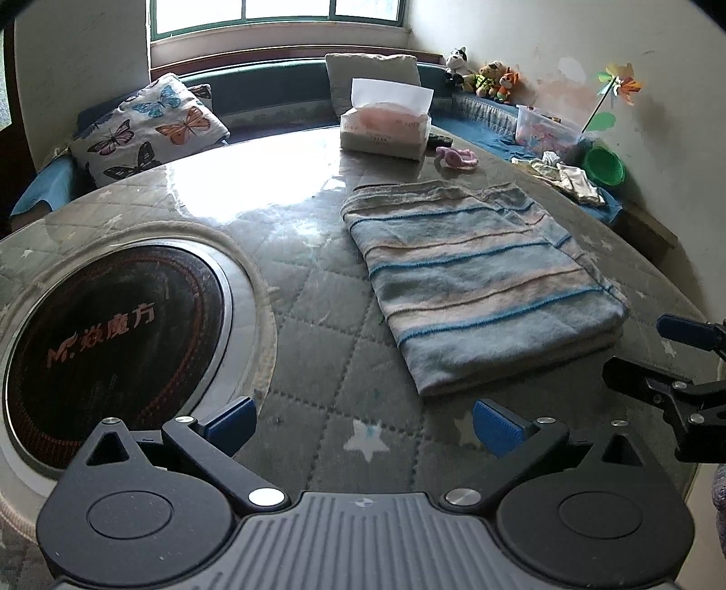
How far away does the table at (317, 290) sit from the point where this was shot? In mm, please. Format: JSON
Answer:
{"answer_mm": 249}
What's the front-to-back distance from point (445, 273) to point (532, 124), relative to the camera? In mm, please. Format: JSON
Answer:
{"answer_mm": 1200}
Distance of point (142, 378) from the lens? In mm, please. Format: JSON
Answer:
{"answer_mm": 190}
